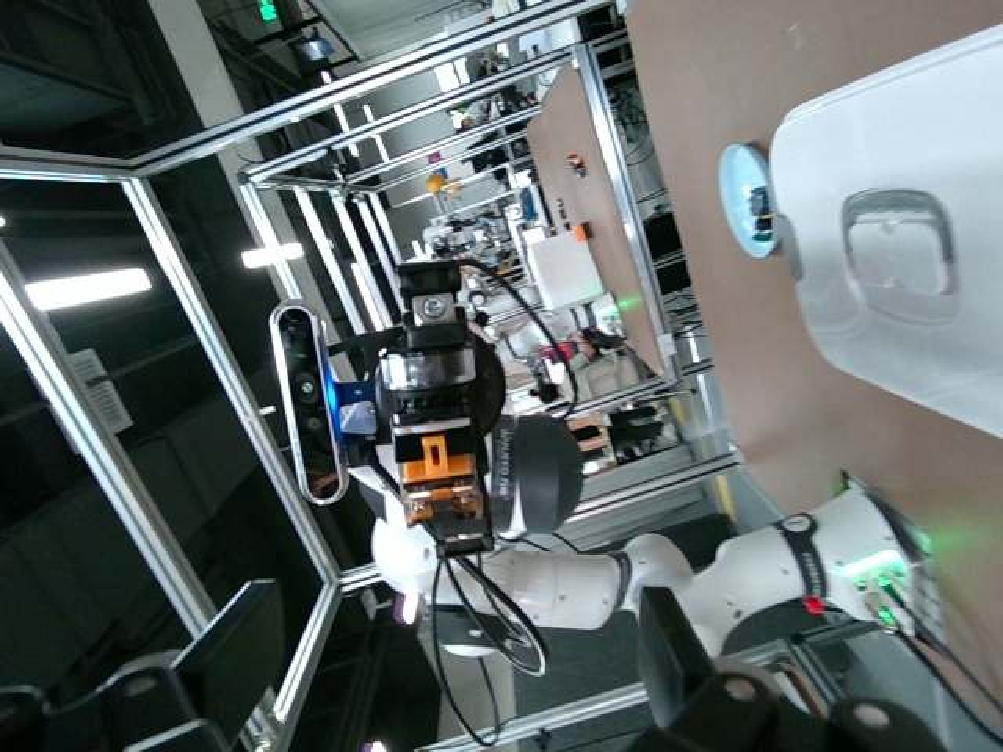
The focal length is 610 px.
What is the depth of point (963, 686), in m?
0.829
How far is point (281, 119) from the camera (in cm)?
140.3
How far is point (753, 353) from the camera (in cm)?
121.2
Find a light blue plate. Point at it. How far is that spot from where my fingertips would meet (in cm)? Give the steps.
Where the fingertips would meet: at (465, 599), depth: about 16.4 cm
Light blue plate: at (743, 165), depth: about 91.0 cm
Forward = object depth - fingertip depth = 91.0 - 16.4 = 74.6 cm
Right of the fingertips: about 37.0 cm
Down from the fingertips: about -38.2 cm
Distance = sqrt(forward^2 + right^2 + down^2) = sqrt(74.6^2 + 37.0^2 + (-38.2)^2) = 91.6 cm
